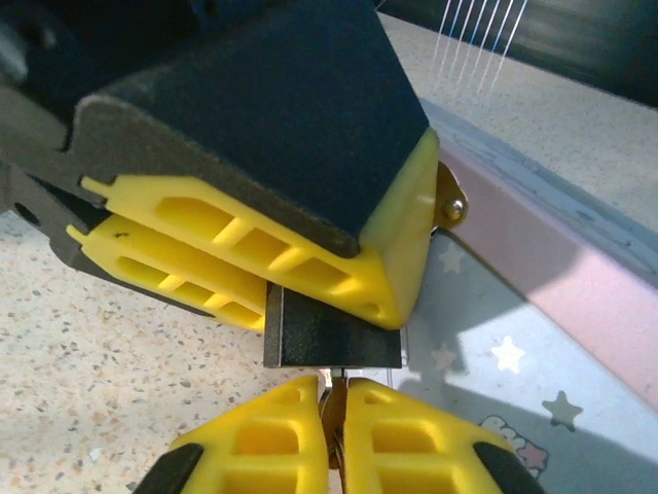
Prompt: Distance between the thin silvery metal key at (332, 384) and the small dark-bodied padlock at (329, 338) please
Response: They're about 0.5 inches apart.

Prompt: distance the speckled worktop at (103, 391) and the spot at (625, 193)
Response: ~14.9 inches

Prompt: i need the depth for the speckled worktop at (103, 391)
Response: Somewhere near 6.3 inches.

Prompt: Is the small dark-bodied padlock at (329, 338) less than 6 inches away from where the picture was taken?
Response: yes

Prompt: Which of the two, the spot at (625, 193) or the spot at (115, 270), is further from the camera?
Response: The spot at (625, 193) is the farther one.

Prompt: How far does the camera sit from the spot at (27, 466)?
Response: Estimated at 5.5 inches.

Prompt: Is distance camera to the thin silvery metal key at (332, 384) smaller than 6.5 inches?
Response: yes

